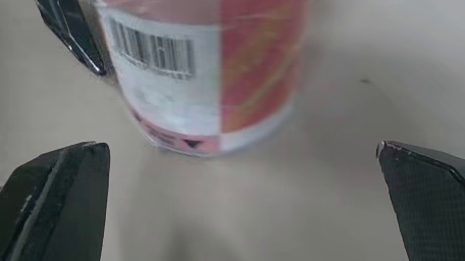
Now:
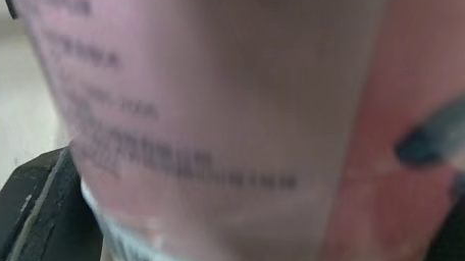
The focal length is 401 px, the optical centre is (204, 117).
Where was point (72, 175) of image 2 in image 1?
on the gripper
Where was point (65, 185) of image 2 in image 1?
on the gripper
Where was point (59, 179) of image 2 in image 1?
on the gripper
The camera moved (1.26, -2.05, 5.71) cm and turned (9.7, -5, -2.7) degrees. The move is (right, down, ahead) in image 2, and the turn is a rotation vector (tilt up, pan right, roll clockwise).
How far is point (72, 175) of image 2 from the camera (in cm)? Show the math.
In image 1: it moves with the camera, so can't triangulate
Estimated depth ≈ 6.9 cm
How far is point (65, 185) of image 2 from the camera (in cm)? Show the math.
In image 1: it moves with the camera, so can't triangulate
Estimated depth ≈ 6.7 cm
